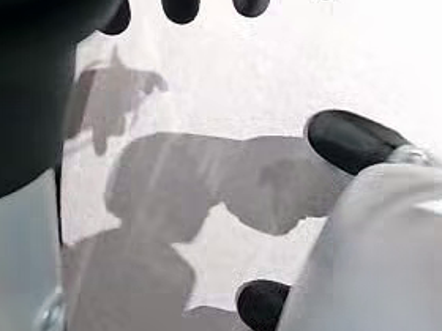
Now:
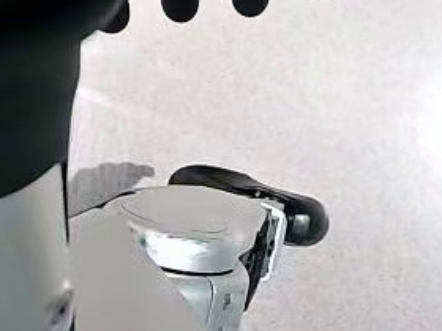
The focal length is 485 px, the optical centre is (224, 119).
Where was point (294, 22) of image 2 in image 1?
out of view
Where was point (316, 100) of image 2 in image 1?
out of view
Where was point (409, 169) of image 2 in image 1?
out of view
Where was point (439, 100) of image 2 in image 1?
out of view
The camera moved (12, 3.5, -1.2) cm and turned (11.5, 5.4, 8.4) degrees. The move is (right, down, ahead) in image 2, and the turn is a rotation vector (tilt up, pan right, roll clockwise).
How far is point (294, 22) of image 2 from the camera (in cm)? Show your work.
In image 1: out of view, so can't triangulate
Depth by eye ≈ 64.2 cm
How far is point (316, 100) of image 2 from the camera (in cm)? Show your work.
In image 1: out of view, so can't triangulate
Depth by eye ≈ 61.8 cm
